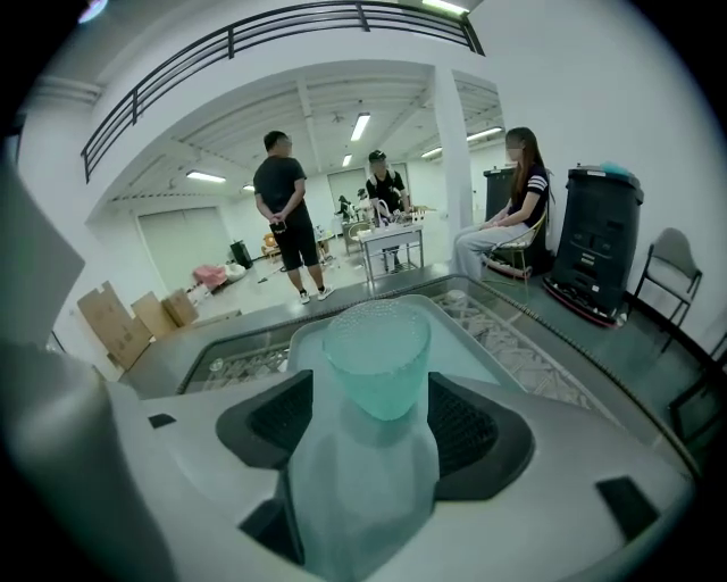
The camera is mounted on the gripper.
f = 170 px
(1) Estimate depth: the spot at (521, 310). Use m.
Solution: Somewhere near 0.230 m.
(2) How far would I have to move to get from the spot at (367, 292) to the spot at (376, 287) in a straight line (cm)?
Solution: 13.6 cm
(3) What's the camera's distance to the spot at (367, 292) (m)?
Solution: Estimated at 1.745 m.
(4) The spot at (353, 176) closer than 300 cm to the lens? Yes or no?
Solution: No
